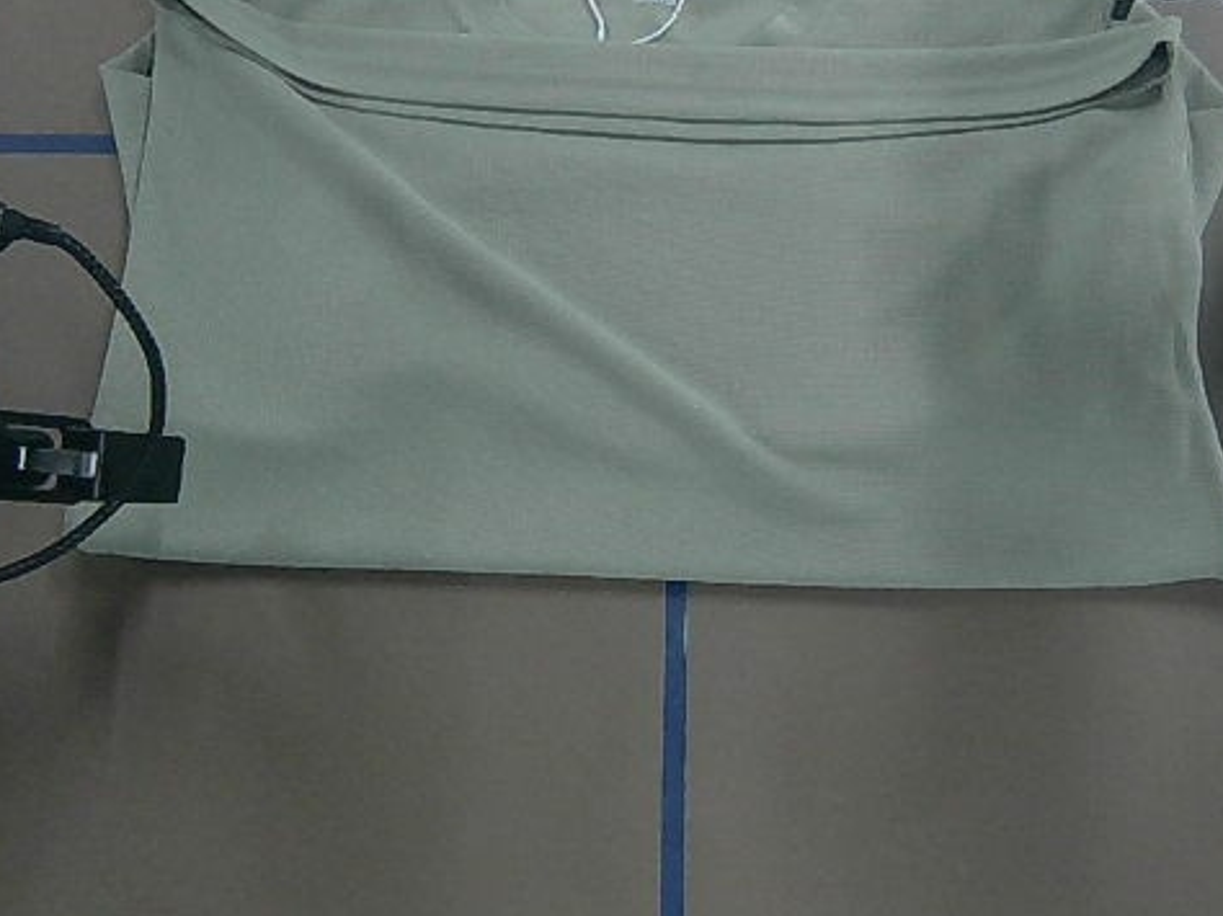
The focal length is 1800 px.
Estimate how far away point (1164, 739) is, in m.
0.798
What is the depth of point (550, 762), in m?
0.791
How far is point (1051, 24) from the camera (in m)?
0.921
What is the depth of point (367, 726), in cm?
79.7
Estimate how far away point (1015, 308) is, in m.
0.848
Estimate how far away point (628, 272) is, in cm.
86.5
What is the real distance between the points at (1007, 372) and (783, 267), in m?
0.120
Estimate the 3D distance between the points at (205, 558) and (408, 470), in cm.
9.9
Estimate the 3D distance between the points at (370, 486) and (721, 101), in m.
0.255
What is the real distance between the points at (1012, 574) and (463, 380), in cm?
26.6
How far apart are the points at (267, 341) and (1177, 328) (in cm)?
42.3
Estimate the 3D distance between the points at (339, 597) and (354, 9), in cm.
30.4
